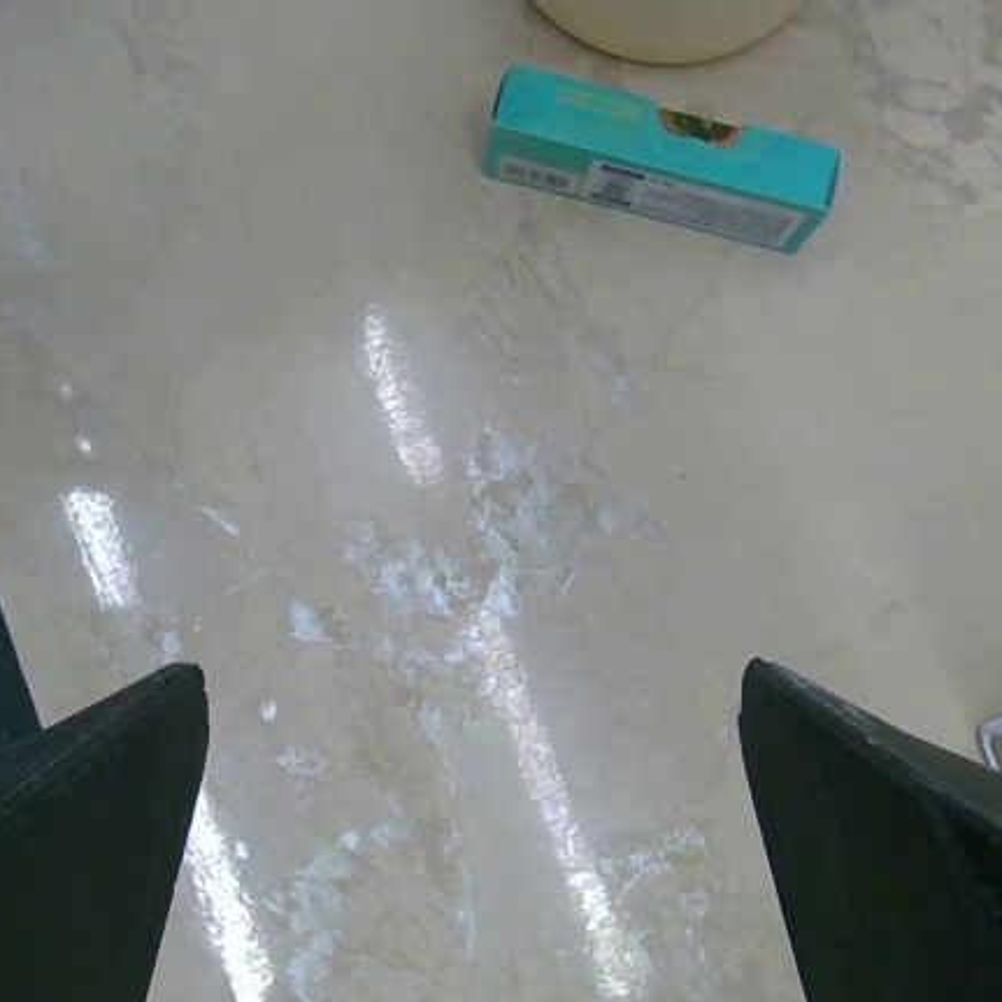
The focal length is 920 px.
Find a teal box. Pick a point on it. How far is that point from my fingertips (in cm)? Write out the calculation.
Where the fingertips would meet: at (472, 682), depth ≈ 14.9 cm
Teal box: at (573, 138), depth ≈ 47.7 cm
Ahead = object depth - fingertip depth = 47.7 - 14.9 = 32.8 cm
Right of the fingertips ≈ 5.0 cm
Down from the fingertips ≈ -24.5 cm
Total distance = √(ahead² + right² + down²) = √(32.8² + 5.0² + (-24.5)²) = 41.2 cm
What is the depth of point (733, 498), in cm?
50.7
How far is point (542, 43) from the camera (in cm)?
53.7
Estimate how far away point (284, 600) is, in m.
0.477
